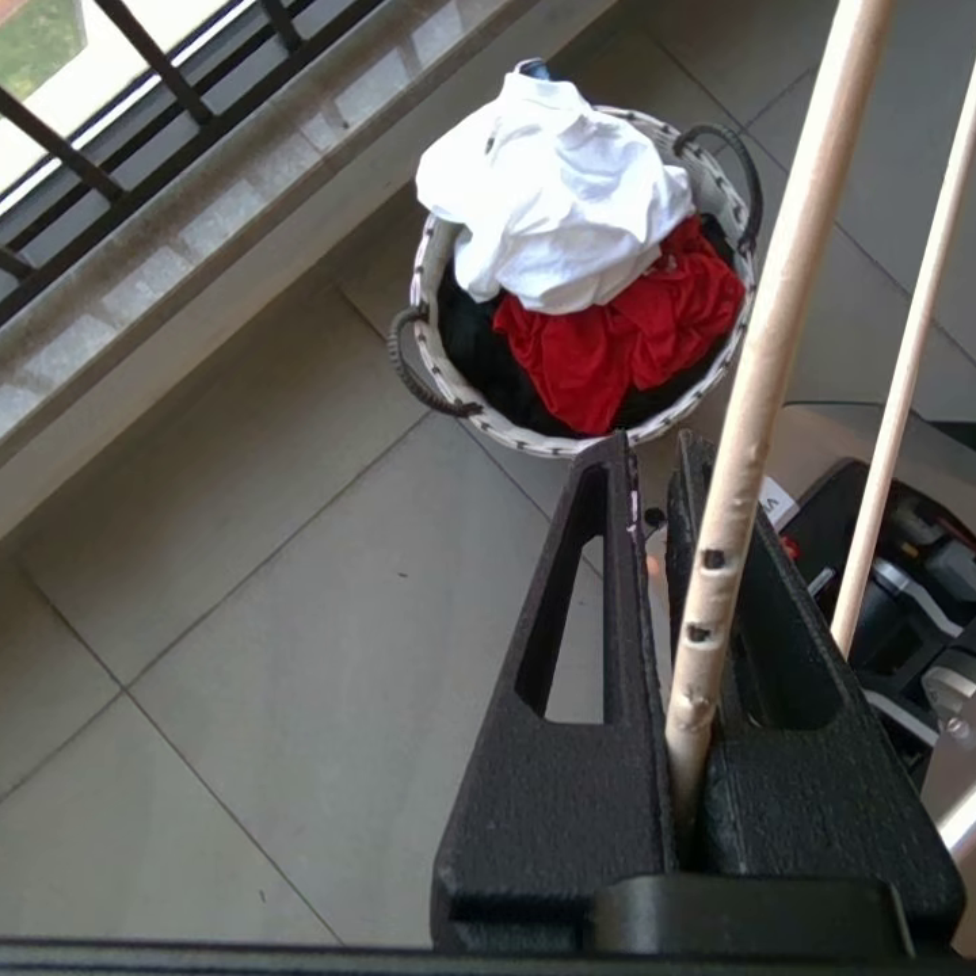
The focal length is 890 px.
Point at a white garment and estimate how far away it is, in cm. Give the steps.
Position in the image: (545, 174)
Edges: (465, 120), (628, 283)
Size in pixels = sqrt((628 - 465)^2 + (283 - 120)^2) = 231 px
Actual size ≈ 23.8 cm
Depth = focal length * actual size / size in pixels = 890 * 23.8 / 231 = 91.7 cm
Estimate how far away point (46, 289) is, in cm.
96.6
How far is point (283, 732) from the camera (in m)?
1.226
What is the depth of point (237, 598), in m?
1.234
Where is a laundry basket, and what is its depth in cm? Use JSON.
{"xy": [454, 397], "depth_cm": 93.3}
